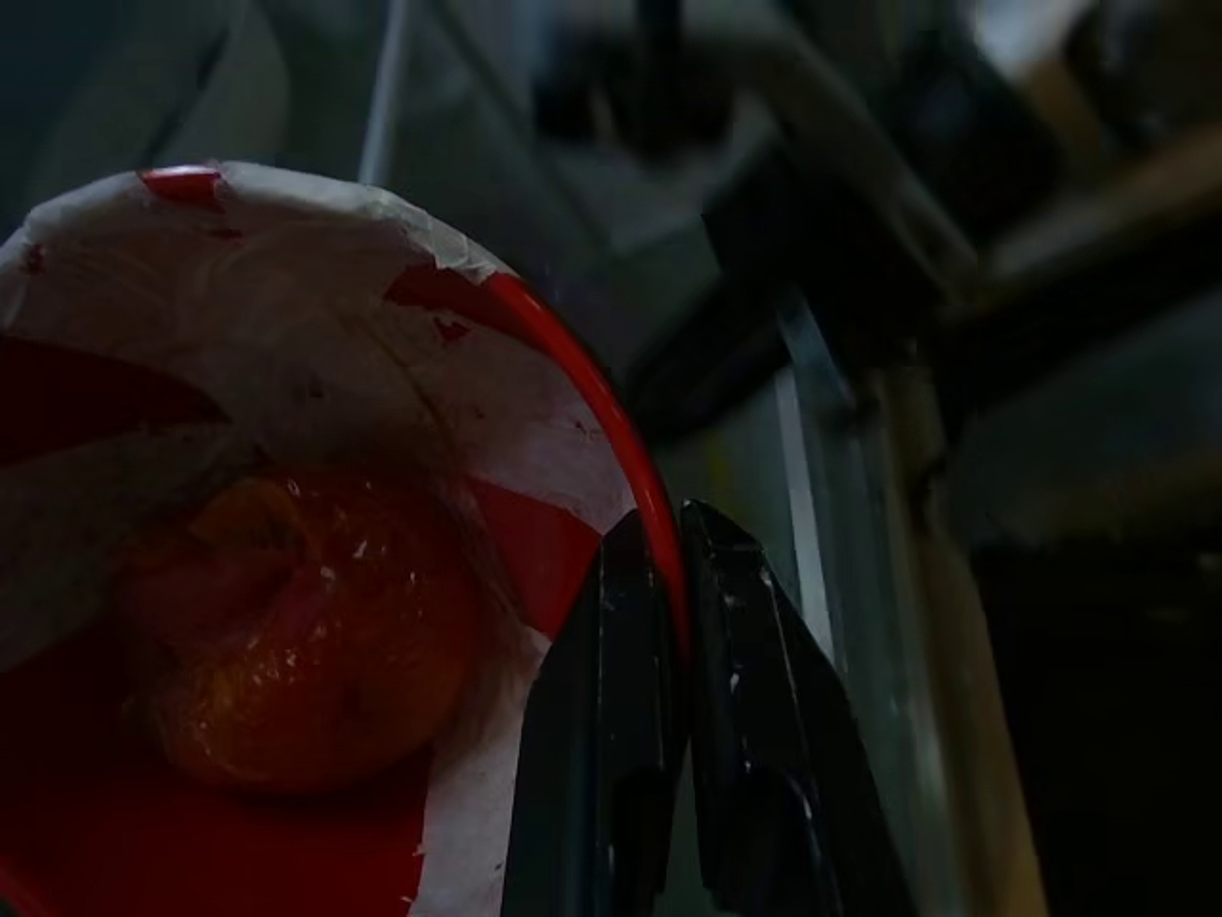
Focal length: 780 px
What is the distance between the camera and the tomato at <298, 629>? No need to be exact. 13 centimetres
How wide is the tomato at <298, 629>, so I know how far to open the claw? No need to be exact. 7 centimetres
